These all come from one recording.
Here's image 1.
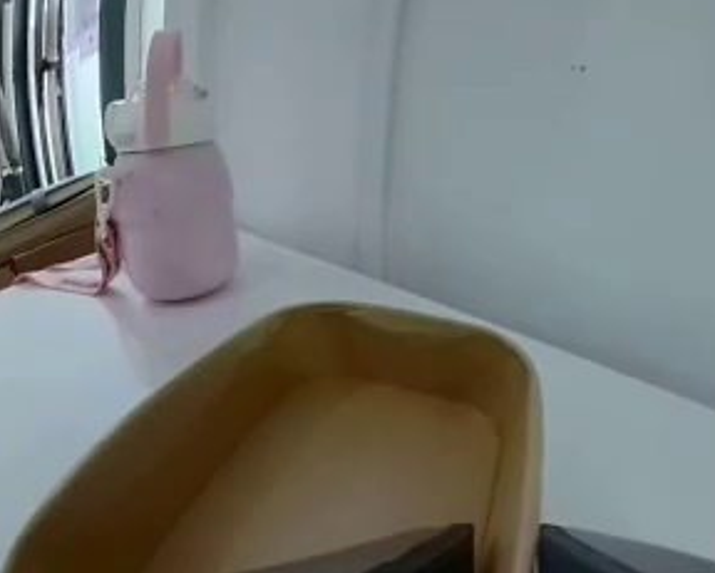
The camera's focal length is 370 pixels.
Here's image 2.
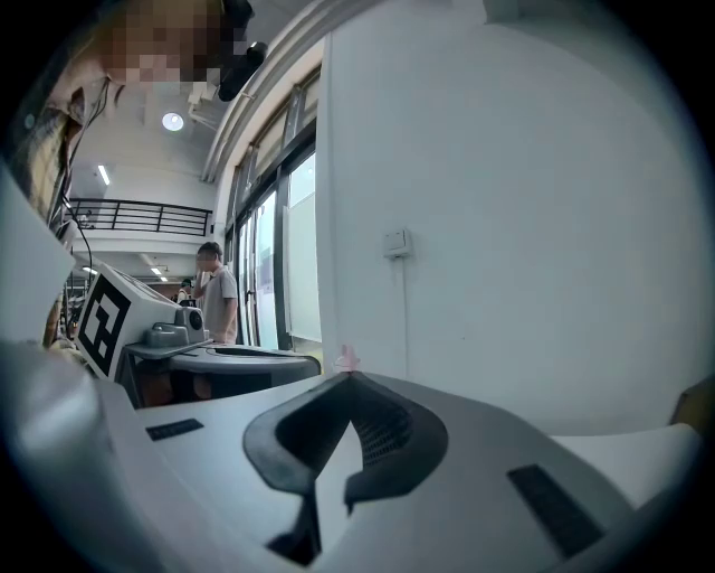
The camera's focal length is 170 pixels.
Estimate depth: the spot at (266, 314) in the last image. 181.6 centimetres
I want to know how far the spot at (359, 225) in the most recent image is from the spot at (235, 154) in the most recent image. 458.1 centimetres
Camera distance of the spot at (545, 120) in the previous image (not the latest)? 26.7 centimetres
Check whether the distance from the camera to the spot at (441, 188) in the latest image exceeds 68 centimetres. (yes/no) no
